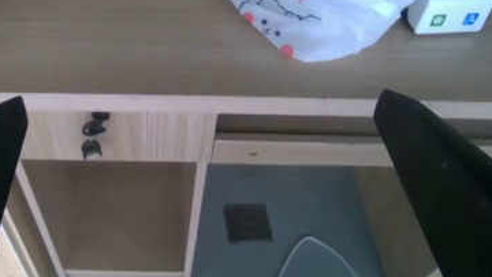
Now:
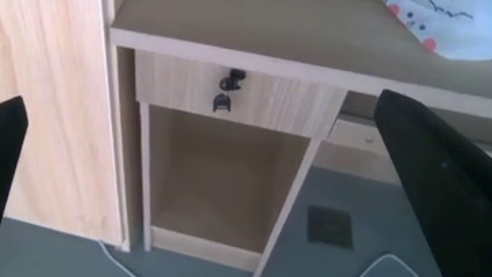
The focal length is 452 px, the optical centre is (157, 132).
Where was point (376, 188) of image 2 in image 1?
[285, 174]
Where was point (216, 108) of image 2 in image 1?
[86, 154]
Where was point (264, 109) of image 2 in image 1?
[139, 144]
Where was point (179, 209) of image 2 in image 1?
[93, 245]
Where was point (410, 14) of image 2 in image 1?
[264, 21]
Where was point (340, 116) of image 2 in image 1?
[219, 137]
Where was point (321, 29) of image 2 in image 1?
[179, 51]
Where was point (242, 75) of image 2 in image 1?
[106, 116]
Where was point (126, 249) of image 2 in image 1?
out of view
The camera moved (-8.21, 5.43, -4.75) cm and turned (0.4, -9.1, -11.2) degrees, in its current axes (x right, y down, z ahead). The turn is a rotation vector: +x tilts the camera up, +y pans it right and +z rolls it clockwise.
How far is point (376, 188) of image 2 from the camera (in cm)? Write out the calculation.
In image 1: (285, 174)
Lens distortion: small
Corrected for the turn = (285, 174) rotated by (-0.4, 9.1, 11.2) degrees = (355, 213)
Disparity in y = 213 - 188 = 25 px
Pixels from centre = 213 - 132 = 81 px
Depth = (focal length * move down - pixels from centre * move ahead) / disparity = (452 * 5.43 - 81 * (-4.75)) / 25 = (2454.36 - (-384.75)) / 25 = 2839.11 / 25 = 113.6 cm
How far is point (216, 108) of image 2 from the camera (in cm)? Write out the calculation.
In image 1: (86, 154)
Lens distortion: small
Corrected for the turn = (86, 154) rotated by (-0.4, 9.1, 11.2) degrees = (155, 150)
Disparity in x = 155 - 216 = -61 px
Pixels from centre = 155 - 157 = -2 px
Depth = (focal length * move right - pixels from centre * move ahead) / disparity = (452 * (-8.21) - (-2) * (-4.75)) / (-61) = (-3710.92 - 9.5) / (-61) = -3720.42 / (-61) = 61.0 cm
